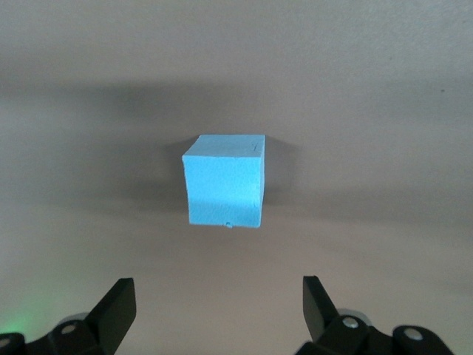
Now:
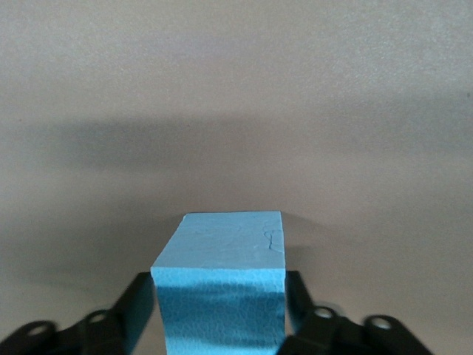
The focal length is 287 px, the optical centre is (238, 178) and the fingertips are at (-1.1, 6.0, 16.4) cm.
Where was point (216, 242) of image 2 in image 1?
[221, 147]
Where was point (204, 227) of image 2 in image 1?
[213, 141]
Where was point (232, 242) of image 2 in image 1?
[231, 147]
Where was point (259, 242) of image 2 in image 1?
[247, 147]
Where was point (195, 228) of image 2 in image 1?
[207, 141]
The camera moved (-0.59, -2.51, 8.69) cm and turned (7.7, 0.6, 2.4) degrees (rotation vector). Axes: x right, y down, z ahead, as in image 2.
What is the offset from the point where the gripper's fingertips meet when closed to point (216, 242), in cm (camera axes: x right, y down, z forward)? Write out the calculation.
Match in image 1: (221, 147)
Lens distortion: small
With the camera's turn undone = (221, 147) rotated by (-7.7, -0.6, -2.4) degrees = (218, 186)
Parallax in y = 186 - 242 = -56 px
Pixels from centre = 186 - 178 = 8 px
Depth = (focal length * move down - pixels from centre * move ahead) / parallax = (287 * (-2.51) - 8 * 8.69) / (-56) = (-720.37 - 69.52) / (-56) = -789.89 / (-56) = 14.1 cm
Right of the camera = (x - centre x) * depth / focal length = (216 - 238) * 14.1 / 287 = -1.1 cm
Down from the camera = (y - centre y) * depth / focal length = (242 - 178) * 14.1 / 287 = 3.1 cm
Offset = (right, down, depth) - fingertips = (-1.1, 3.1, 14.1) - (-1.1, 6.0, 16.4) = (0.0, -2.9, -2.3) cm
Would closing now pinch that exact spot? no
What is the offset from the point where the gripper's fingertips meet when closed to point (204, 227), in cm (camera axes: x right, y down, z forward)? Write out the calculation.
Match in image 1: (213, 141)
Lens distortion: small
With the camera's turn undone = (213, 141) rotated by (-7.7, -0.6, -2.4) degrees = (209, 181)
Parallax in y = 181 - 227 = -46 px
Pixels from centre = 181 - 178 = 3 px
Depth = (focal length * move down - pixels from centre * move ahead) / parallax = (287 * (-2.51) - 3 * 8.69) / (-46) = (-720.37 - 26.07) / (-46) = -746.44 / (-46) = 16.2 cm
Right of the camera = (x - centre x) * depth / focal length = (204 - 238) * 16.2 / 287 = -1.9 cm
Down from the camera = (y - centre y) * depth / focal length = (227 - 178) * 16.2 / 287 = 2.8 cm
Offset = (right, down, depth) - fingertips = (-1.9, 2.8, 16.2) - (-1.1, 6.0, 16.4) = (-0.8, -3.2, -0.2) cm
Would closing now pinch that exact spot? no
